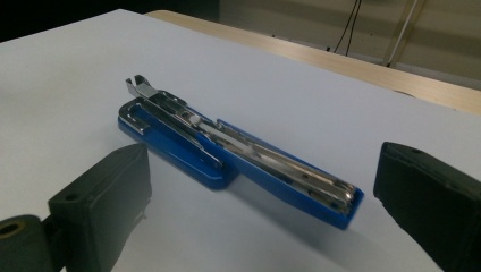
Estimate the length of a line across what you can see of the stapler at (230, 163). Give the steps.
Actual size ≈ 4.4 cm
Edge pixels: (218, 188), (246, 134)
Size in the image = sqrt((246 - 218)^2 + (188 - 134)^2) = 61 px
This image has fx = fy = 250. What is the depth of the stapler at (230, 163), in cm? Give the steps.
Distance from the camera = focal length * actual size / size in the image = 250 * 4.4 / 61 = 18.0 cm
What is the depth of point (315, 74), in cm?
30.4
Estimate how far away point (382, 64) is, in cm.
125.0
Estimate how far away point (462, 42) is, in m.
1.040
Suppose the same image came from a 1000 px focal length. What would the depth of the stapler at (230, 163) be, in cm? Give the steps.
Distance from the camera = focal length * actual size / size in the image = 1000 * 4.4 / 61 = 72.1 cm
